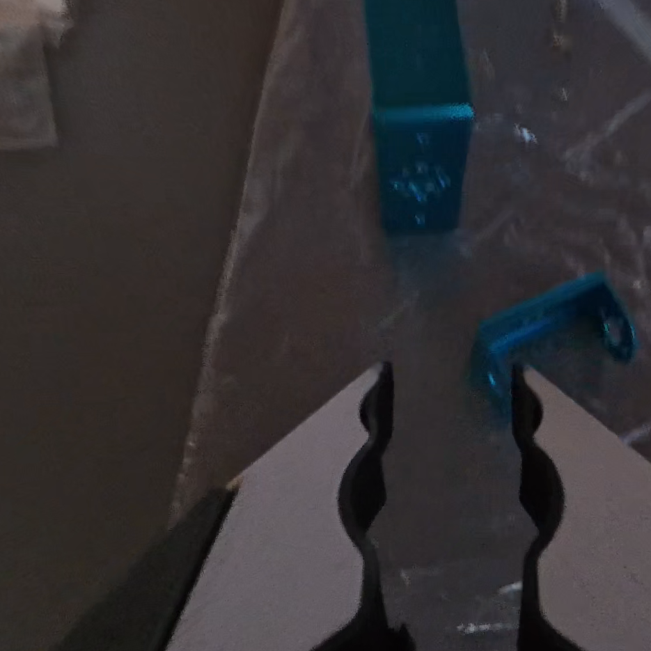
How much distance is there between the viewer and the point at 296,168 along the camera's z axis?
0.217m

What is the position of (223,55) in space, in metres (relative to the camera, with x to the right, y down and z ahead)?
(-0.031, -0.095, 0.243)

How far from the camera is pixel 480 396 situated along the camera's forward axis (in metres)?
0.171

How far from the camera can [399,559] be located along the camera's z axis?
0.154 metres

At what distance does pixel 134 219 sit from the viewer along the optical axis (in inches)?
8.51

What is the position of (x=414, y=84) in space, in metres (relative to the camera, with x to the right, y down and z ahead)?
(0.025, -0.059, 0.154)

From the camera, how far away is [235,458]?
6.89 inches

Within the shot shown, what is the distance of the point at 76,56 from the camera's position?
249 millimetres

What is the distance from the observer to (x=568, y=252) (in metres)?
0.188

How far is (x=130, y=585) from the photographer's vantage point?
0.079m

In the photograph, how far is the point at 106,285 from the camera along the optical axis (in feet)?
0.677

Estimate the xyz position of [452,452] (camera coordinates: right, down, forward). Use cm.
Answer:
(4.0, 3.9, 16.5)
